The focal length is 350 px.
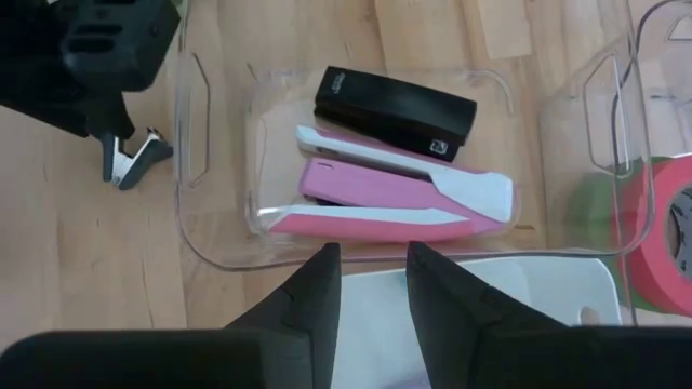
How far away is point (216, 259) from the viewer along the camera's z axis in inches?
10.94

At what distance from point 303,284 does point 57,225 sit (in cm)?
29.3

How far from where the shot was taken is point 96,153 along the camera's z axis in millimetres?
281

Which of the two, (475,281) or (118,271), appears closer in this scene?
(475,281)

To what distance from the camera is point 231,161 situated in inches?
11.32

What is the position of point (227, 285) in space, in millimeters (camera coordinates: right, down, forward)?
(-92, 71, 276)

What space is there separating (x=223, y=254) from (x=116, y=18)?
0.573 feet

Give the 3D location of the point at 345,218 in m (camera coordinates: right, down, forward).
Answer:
(0.001, 0.016, 0.247)

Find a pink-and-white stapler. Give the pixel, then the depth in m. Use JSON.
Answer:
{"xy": [395, 200], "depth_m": 0.255}

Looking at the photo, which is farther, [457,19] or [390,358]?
[457,19]

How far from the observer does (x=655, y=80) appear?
0.320 m

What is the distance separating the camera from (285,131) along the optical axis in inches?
11.54

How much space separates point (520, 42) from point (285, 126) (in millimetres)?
226

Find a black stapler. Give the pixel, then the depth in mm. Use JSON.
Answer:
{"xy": [395, 111], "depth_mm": 246}

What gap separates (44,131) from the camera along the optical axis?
11.06 inches

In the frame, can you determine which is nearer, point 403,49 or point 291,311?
point 291,311

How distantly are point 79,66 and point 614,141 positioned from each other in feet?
1.299

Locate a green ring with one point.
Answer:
[595, 211]

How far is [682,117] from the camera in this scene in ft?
1.043

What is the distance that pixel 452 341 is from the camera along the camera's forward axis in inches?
2.83
